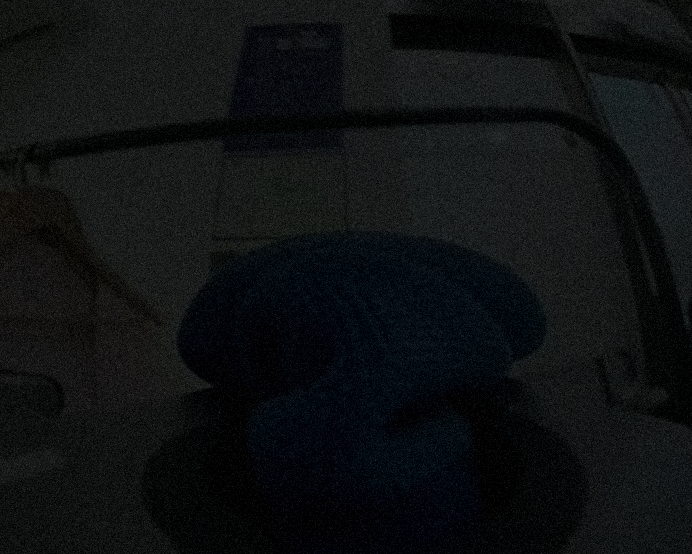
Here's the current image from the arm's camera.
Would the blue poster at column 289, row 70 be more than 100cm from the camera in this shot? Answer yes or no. No.
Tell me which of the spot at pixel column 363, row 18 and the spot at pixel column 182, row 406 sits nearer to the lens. The spot at pixel column 182, row 406.
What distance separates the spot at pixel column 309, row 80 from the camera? 74.6cm.
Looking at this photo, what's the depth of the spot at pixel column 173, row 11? 81.9cm.
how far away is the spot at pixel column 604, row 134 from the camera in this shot 30.9cm.
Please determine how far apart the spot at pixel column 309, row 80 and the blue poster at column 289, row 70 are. 7.0cm.
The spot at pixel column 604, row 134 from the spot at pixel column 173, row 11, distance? 128.3cm.
